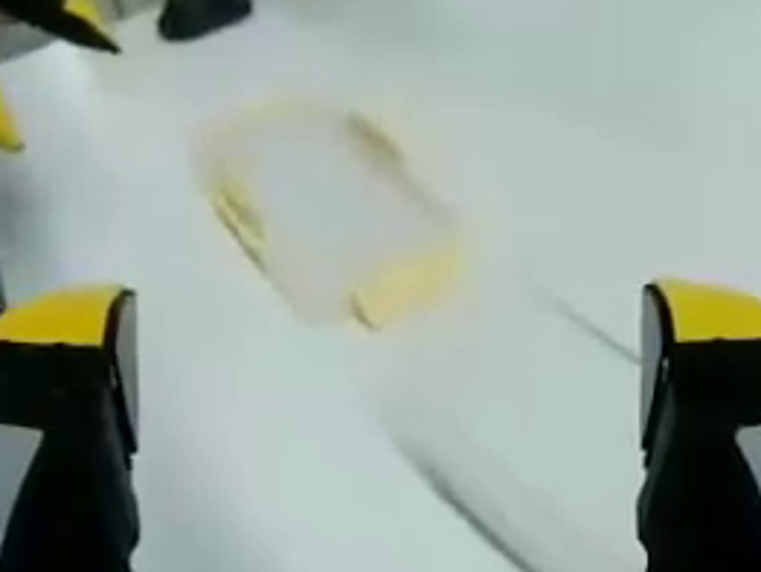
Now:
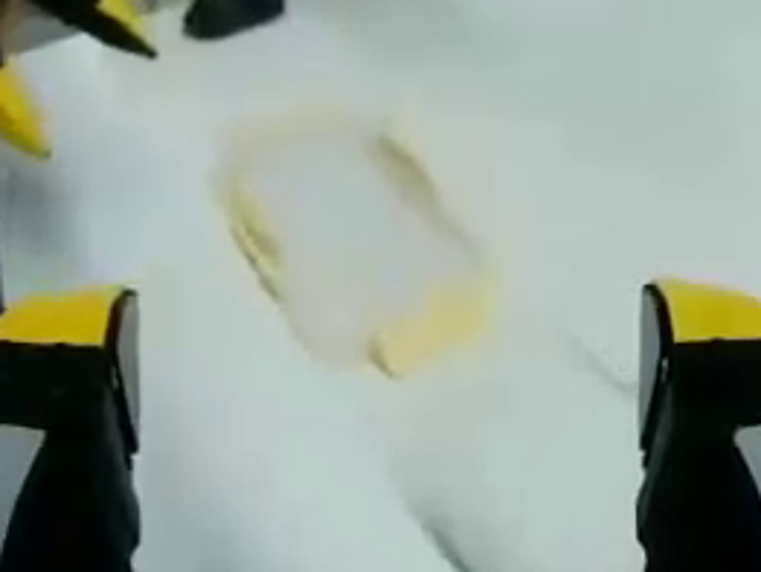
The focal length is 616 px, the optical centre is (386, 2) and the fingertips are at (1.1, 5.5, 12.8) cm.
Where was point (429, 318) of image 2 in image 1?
[406, 277]
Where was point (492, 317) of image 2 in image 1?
[467, 274]
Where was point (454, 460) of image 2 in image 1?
[440, 406]
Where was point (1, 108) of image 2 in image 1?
out of view
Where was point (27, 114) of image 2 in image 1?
out of view
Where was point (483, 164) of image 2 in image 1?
[451, 140]
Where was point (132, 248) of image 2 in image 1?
[117, 228]
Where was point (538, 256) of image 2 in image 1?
[509, 220]
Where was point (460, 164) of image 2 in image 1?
[431, 144]
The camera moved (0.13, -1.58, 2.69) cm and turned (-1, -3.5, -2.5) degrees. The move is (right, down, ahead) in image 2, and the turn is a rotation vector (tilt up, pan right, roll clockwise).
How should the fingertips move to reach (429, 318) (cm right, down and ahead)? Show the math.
Same point in image 1: (406, 277)
Lens distortion: too large to triangulate
Depth ≈ 27.4 cm
Right of the camera ≈ 2.1 cm
Down from the camera ≈ 15.6 cm
From the fingertips = (right, down, depth) - fingertips = (2.1, 15.6, 27.4) - (1.1, 5.5, 12.8) = (1.0, 10.1, 14.6) cm
Would the fingertips close on that exact spot? no
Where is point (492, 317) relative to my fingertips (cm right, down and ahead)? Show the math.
Same point in image 1: (467, 274)
Lens distortion: too large to triangulate
Depth ≈ 27.3 cm
Right of the camera ≈ 5.3 cm
Down from the camera ≈ 15.7 cm
From the fingertips = (right, down, depth) - fingertips = (5.3, 15.7, 27.3) - (1.1, 5.5, 12.8) = (4.2, 10.2, 14.5) cm
Would the fingertips close on that exact spot? no
